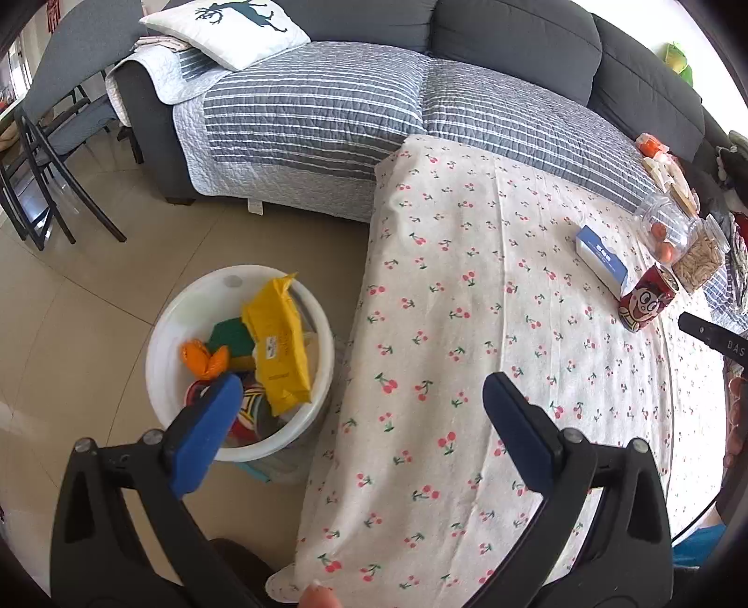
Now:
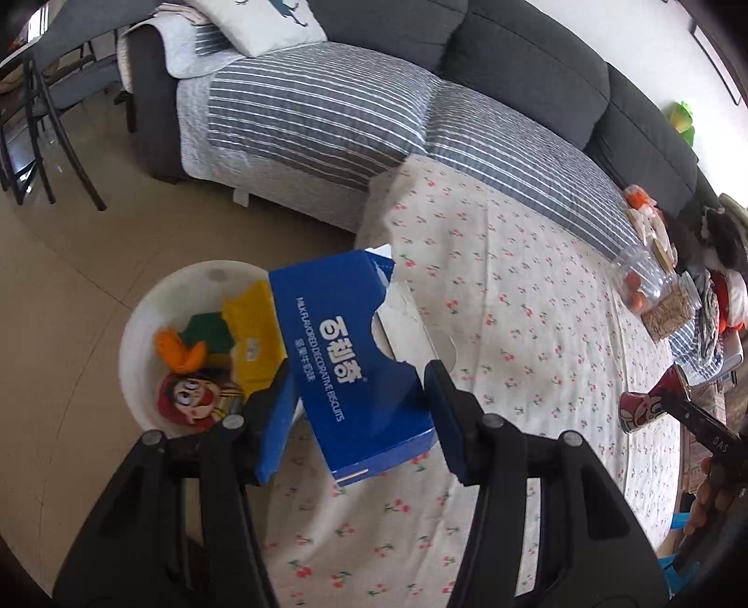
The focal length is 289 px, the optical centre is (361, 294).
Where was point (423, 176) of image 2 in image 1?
[425, 153]
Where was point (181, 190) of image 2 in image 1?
[196, 210]
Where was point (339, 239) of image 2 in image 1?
[356, 232]
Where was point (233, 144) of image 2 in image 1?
[237, 156]
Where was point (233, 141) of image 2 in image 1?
[236, 154]
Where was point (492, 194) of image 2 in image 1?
[499, 161]
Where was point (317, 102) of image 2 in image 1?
[309, 101]
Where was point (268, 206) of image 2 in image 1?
[282, 211]
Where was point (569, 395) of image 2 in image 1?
[605, 359]
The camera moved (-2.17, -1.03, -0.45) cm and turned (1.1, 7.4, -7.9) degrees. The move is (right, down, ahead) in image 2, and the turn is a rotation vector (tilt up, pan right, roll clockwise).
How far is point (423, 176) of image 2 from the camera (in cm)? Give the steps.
Same point in image 1: (425, 153)
Lens distortion: too large to triangulate
Estimated depth ≈ 38.2 cm
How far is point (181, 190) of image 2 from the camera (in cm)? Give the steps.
Same point in image 1: (196, 210)
Lens distortion: too large to triangulate
Estimated depth ≈ 69.9 cm
